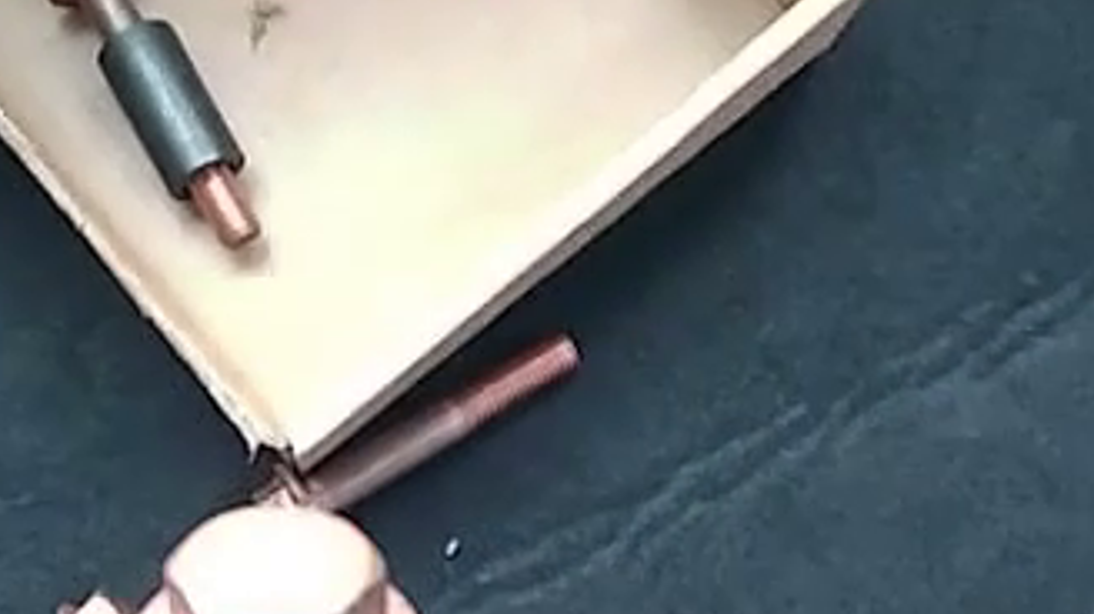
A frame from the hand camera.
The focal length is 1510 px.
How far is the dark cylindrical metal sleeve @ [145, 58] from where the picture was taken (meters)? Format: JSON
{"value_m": 0.31}

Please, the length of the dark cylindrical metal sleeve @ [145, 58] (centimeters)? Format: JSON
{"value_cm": 3}

